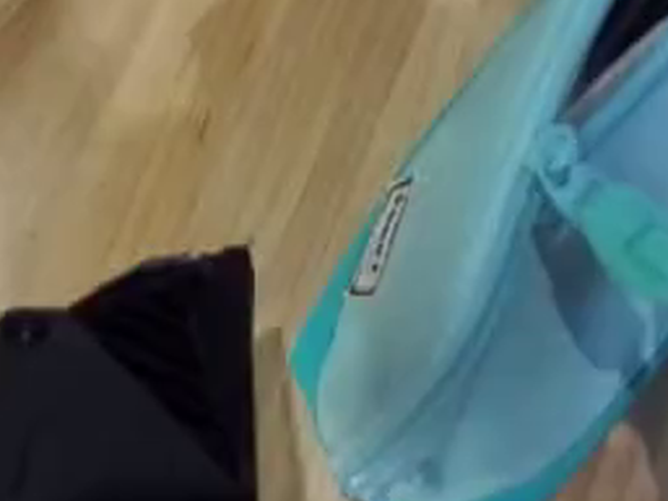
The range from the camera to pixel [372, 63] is 313 millimetres.
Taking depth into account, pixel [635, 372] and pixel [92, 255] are 164 millimetres apart.
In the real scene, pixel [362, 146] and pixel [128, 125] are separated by 80 millimetres, point to point.
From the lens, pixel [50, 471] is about 111 millimetres away.
